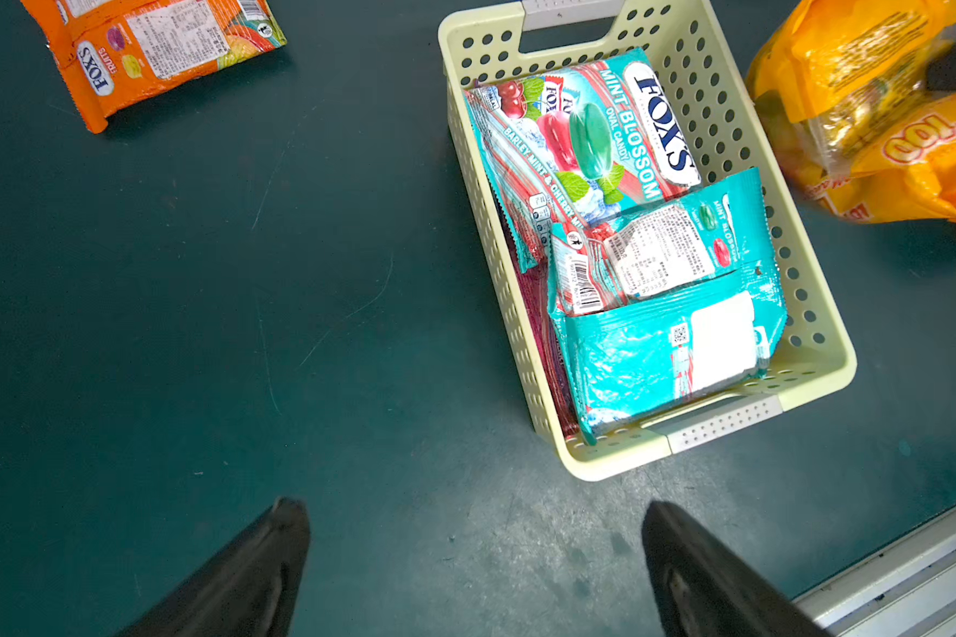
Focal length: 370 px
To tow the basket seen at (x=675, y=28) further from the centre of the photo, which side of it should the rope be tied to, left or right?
right

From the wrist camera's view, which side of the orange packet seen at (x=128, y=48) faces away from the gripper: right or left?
left

